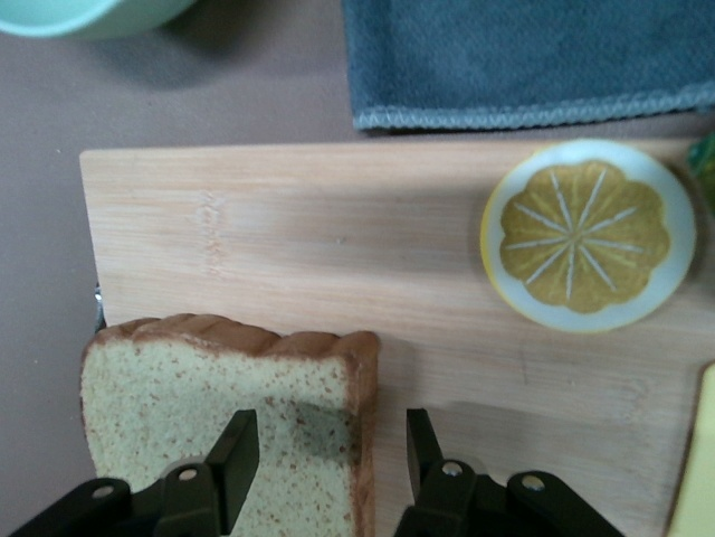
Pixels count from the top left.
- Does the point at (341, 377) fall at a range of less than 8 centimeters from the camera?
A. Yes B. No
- B
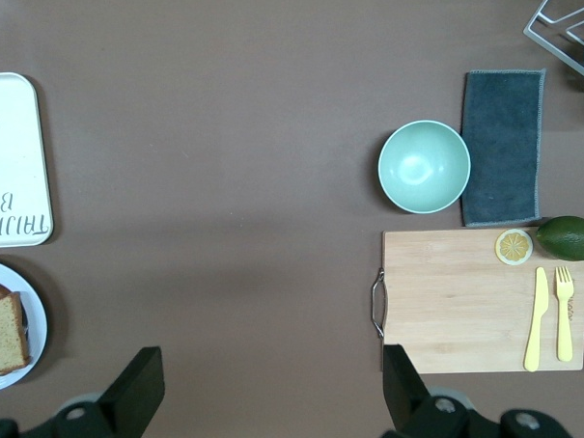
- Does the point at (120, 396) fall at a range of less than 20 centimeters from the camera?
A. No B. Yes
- B
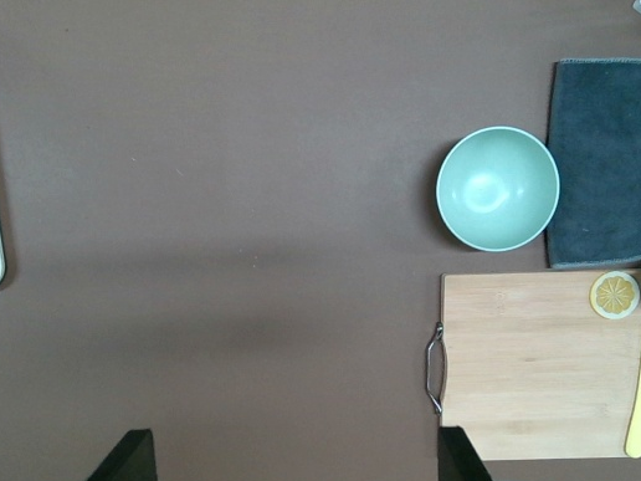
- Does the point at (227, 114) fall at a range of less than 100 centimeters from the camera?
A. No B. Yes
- B
